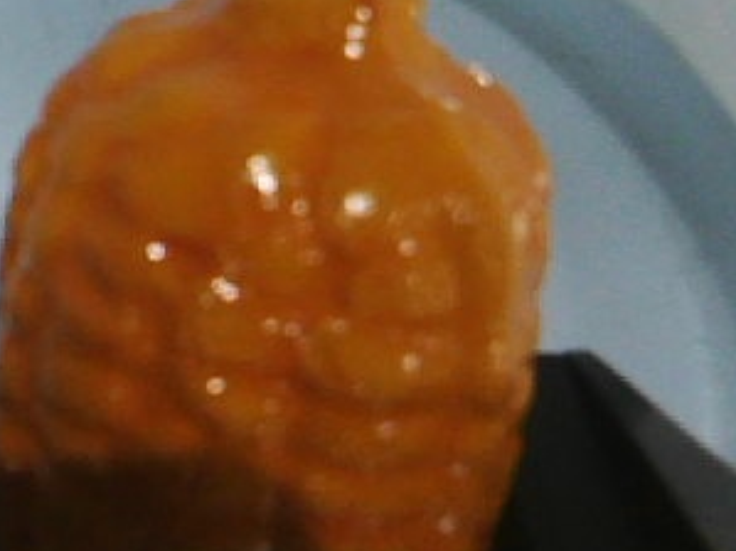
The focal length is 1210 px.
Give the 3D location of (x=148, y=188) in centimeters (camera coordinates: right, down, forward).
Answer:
(-1.5, -0.6, 8.1)

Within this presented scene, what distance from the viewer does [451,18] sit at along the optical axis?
180 mm

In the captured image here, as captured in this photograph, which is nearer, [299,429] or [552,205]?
[299,429]

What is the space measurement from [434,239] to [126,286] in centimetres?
2.1

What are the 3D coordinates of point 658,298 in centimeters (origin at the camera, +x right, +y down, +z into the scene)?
(4.3, 0.3, 19.0)

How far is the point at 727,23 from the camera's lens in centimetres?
18.3

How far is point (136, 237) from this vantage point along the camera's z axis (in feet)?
0.268

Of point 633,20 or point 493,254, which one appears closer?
point 493,254

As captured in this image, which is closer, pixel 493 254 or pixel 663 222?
pixel 493 254

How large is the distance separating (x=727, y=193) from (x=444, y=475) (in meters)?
0.105

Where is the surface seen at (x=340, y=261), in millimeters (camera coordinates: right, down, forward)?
(-2, -1, 83)

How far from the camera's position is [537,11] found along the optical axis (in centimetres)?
17.8

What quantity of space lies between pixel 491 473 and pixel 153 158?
3.5 cm

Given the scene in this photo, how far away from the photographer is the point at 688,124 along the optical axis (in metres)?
0.180

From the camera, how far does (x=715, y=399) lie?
192 mm

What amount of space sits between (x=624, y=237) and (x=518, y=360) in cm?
9.8

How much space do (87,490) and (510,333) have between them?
33 mm

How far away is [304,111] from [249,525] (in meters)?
0.029

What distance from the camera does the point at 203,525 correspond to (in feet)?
0.283

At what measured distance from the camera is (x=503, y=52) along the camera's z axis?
0.594 feet

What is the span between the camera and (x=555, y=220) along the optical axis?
18.6 cm
